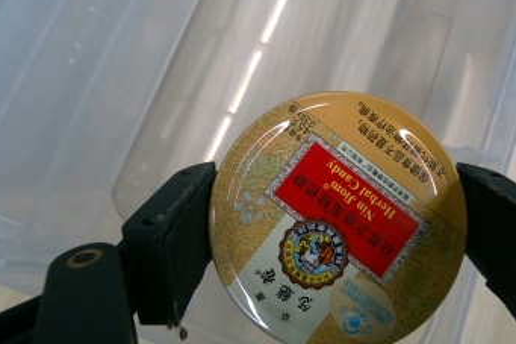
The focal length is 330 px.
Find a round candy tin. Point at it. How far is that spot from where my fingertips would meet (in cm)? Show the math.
Where the fingertips would meet: at (333, 184), depth ≈ 11.4 cm
Round candy tin: at (338, 209), depth ≈ 8.3 cm
Ahead = object depth - fingertip depth = 8.3 - 11.4 = -3.1 cm
Right of the fingertips ≈ -0.1 cm
Down from the fingertips ≈ 0.5 cm
Straight-line distance = √(ahead² + right² + down²) = √((-3.1)² + (-0.1)² + 0.5²) = 3.1 cm
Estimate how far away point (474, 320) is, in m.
0.208
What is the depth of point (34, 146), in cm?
21.3
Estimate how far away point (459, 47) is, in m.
0.235
